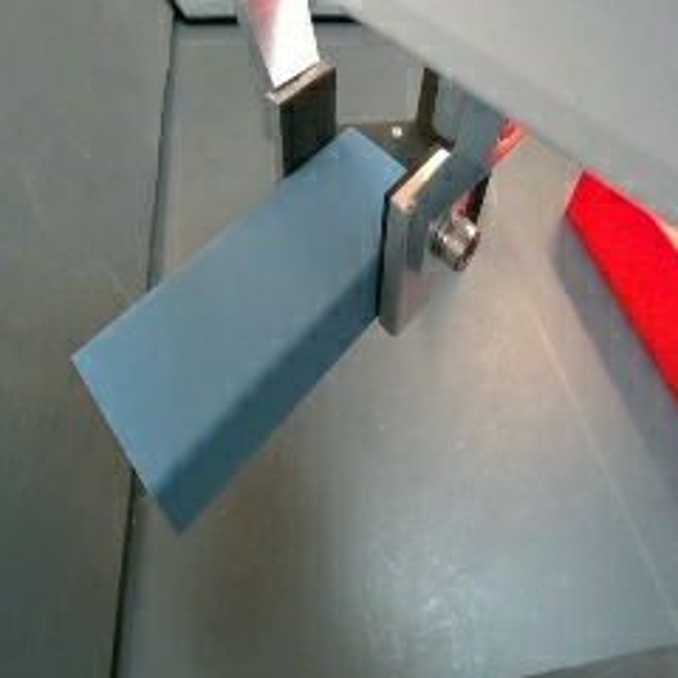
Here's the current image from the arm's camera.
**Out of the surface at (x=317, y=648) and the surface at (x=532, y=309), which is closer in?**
The surface at (x=317, y=648)

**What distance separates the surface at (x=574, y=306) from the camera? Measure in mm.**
About 302 mm

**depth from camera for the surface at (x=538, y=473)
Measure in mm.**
About 239 mm

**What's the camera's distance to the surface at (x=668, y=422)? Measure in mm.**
About 261 mm

